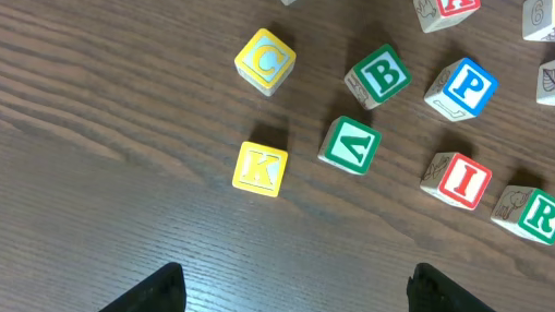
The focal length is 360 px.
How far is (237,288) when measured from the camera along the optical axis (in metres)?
0.255

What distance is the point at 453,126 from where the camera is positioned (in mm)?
260

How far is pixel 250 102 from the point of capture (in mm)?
258

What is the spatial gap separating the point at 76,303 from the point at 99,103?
142 mm

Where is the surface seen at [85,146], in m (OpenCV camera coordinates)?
(-0.135, -0.006, 0.255)

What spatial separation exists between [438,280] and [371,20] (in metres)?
0.226

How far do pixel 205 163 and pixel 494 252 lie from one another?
0.226 metres

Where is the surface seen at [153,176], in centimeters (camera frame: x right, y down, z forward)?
(-8.8, 1.4, 25.5)

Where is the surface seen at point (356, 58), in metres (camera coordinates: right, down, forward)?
(0.058, -0.072, 0.260)

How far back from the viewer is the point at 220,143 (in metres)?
0.257

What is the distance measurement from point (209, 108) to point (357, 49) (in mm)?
116

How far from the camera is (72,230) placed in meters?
0.254

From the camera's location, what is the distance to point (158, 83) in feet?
0.842

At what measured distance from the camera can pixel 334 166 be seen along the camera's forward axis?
0.257 metres

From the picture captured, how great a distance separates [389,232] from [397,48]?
0.450 feet

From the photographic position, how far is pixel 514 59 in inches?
10.30

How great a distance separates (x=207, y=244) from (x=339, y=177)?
0.350 ft

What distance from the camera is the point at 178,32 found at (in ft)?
0.846
